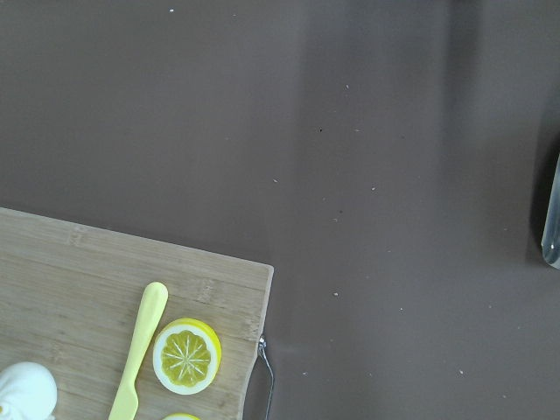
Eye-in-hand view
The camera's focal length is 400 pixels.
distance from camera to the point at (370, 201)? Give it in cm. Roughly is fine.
35 cm.

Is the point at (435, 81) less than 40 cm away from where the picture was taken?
Yes.

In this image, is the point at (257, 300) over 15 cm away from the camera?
Yes.

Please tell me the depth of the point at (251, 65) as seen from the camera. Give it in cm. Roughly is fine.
37 cm.

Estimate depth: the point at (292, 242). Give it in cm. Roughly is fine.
36 cm.

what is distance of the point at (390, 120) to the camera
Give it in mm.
348 mm.

